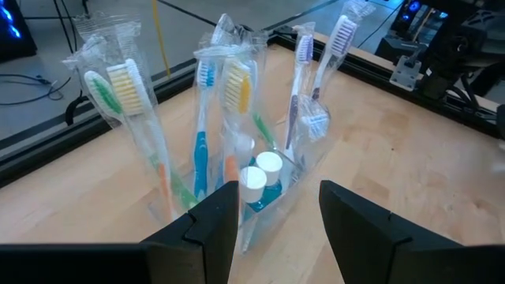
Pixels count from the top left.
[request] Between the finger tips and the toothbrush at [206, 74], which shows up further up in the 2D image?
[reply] The toothbrush at [206, 74].
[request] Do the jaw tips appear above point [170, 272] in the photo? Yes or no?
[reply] Yes.
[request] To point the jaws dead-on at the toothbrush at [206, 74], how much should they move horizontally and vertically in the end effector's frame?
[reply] 0.047 meters left, 0.039 meters up.
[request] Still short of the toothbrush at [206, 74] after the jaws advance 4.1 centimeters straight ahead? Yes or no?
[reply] Yes.
